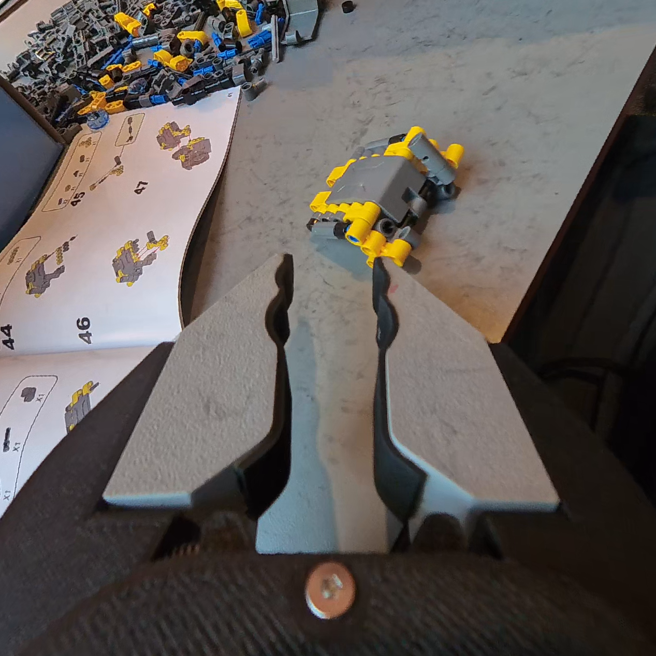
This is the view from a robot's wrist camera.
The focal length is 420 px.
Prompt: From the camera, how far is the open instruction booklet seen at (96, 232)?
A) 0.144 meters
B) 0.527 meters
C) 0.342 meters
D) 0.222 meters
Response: D

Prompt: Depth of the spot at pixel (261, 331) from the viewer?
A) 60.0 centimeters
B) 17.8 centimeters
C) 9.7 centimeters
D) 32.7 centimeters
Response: C

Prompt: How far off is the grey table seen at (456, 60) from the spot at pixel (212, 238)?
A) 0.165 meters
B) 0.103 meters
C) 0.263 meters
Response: A

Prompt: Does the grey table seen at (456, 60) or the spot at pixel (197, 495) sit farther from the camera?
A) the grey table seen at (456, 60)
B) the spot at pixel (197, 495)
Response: A

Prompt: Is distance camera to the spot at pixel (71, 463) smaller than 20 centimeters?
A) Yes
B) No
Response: A

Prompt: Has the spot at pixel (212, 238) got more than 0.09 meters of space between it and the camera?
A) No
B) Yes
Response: B

